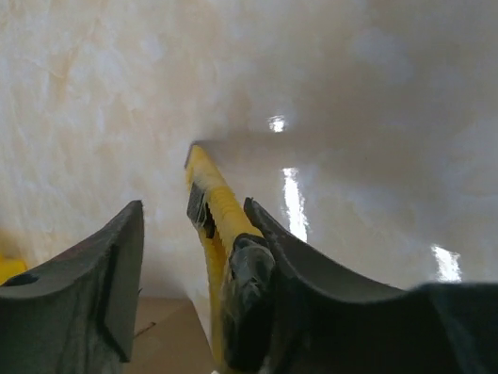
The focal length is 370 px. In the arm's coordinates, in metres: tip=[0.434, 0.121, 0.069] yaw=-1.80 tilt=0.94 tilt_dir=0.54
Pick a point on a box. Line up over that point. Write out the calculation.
Box: at (170, 350)
Going straight down, the gripper lands at: (204, 205)
Error right in the picture ≈ -0.050 m
Error up in the picture ≈ -0.120 m
Picture right, in the arm's axes = (cos(yaw), sin(yaw)) = (cos(-1.80), sin(-1.80)) = (-0.227, -0.974)
Picture up, in the arm's axes = (-sin(yaw), cos(yaw)) = (0.974, -0.227)
Move = error right * picture right + error up * picture up = -0.050 * (-0.227, -0.974) + (-0.120) * (0.974, -0.227) = (-0.106, 0.076) m
Goal = tip + move = (0.434, 0.121) + (-0.106, 0.076) = (0.328, 0.197) m
Distance to move = sqrt((-0.106)^2 + 0.076^2) = 0.130 m
Lined up to begin with (within 0.02 m)? 0.130 >= 0.02, so no
